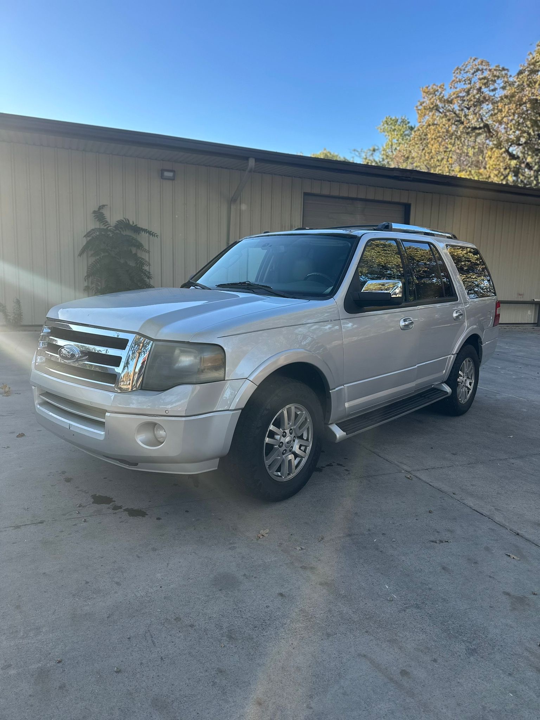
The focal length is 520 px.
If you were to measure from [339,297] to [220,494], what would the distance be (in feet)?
5.56

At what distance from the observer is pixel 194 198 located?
1128 cm

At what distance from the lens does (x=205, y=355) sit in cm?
302

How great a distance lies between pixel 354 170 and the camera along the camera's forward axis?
36.6 feet

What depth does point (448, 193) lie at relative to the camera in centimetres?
1399

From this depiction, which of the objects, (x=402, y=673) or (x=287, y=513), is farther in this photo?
(x=287, y=513)

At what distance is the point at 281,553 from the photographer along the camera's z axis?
3037 millimetres

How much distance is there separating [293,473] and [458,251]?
352 cm

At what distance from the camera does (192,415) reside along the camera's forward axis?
2.98 metres

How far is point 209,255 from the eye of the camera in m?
11.6

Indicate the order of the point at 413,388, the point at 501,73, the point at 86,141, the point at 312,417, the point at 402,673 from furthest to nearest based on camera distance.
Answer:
the point at 501,73
the point at 86,141
the point at 413,388
the point at 312,417
the point at 402,673

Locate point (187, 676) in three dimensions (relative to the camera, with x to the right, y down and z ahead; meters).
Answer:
(-0.33, 1.28, 2.11)

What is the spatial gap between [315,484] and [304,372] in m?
0.89

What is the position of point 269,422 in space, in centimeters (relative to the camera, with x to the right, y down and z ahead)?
(0, 40, 336)

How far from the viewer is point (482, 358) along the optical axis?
6.39 meters

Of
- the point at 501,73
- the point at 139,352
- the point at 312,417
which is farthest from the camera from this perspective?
the point at 501,73

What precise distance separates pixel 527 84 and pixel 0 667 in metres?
28.3

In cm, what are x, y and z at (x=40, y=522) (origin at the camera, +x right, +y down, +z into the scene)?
(-142, 101, 326)

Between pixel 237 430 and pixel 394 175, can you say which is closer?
pixel 237 430

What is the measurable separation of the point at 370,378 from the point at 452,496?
110 centimetres

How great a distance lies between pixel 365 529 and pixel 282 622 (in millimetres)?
1053

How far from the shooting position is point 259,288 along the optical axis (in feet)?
13.8
